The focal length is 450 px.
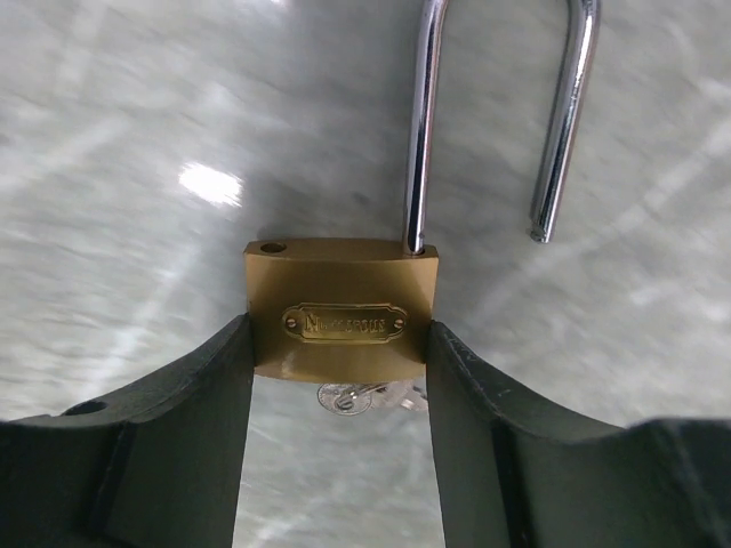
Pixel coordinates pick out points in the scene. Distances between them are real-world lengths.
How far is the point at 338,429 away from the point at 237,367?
81 millimetres

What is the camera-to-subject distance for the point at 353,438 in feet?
0.608

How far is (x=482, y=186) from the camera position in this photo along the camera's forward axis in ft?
0.446

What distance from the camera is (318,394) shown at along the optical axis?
171 mm

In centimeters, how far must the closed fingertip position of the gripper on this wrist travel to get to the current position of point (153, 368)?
7.5

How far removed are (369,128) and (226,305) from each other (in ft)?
0.247

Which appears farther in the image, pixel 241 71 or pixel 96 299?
pixel 96 299

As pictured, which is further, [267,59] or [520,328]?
[520,328]

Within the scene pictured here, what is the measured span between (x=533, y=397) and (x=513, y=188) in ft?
0.238

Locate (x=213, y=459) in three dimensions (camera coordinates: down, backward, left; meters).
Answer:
(0.040, -0.098, 0.033)

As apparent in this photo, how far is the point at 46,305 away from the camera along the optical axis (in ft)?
0.491

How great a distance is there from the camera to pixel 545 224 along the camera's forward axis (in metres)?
0.141

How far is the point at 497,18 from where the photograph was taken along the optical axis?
115 millimetres

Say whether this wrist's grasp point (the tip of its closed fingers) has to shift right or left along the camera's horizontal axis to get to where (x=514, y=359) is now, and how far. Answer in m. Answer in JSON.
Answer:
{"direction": "right", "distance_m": 0.063}

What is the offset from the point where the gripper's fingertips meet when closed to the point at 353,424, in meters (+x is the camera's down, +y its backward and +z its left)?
(0.042, -0.032, -0.002)

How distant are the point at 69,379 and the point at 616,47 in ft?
0.687

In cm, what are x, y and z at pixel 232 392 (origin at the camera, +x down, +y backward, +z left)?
(2.9, -11.1, 3.3)

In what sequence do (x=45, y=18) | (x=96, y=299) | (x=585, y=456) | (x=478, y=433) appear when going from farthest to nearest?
(x=96, y=299) → (x=45, y=18) → (x=478, y=433) → (x=585, y=456)

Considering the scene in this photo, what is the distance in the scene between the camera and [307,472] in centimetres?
19.4

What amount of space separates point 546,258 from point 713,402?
0.108 metres

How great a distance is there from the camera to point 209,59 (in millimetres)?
117

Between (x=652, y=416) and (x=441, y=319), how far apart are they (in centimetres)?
10.9

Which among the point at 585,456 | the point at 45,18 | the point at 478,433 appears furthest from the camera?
the point at 45,18

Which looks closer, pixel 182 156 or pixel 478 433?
pixel 478 433

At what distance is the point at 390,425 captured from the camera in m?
0.183

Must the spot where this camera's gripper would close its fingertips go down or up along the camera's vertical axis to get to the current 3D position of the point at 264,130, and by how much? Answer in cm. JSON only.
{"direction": "up", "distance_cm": 5.9}

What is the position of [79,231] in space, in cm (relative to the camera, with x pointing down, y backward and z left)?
(-1.4, -13.8, 8.8)
